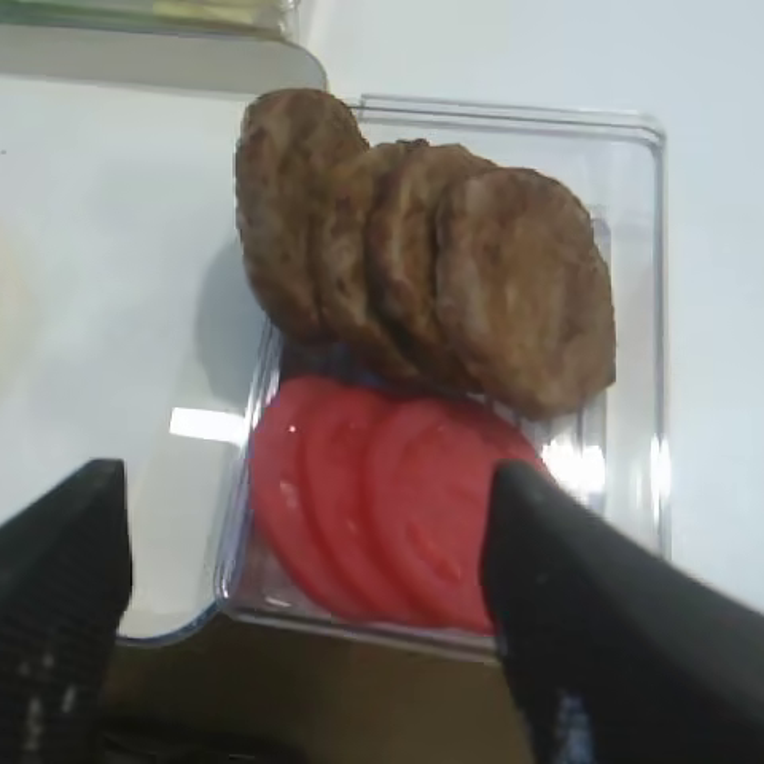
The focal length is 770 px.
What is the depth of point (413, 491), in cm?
24.7
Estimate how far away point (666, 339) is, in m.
0.303
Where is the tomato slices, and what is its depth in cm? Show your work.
Position in the image: (393, 500)
Opposite edges: (370, 622), (409, 398)
Apparent size = sqrt((409 - 370)^2 + (622 - 398)^2) = 227 px
Actual size ≈ 7.6 cm
Distance from the camera = focal length * actual size / apparent size = 770 * 7.6 / 227 = 25.8 cm
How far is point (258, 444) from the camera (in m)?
0.246
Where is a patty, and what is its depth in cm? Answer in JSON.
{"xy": [526, 288], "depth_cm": 26.8}
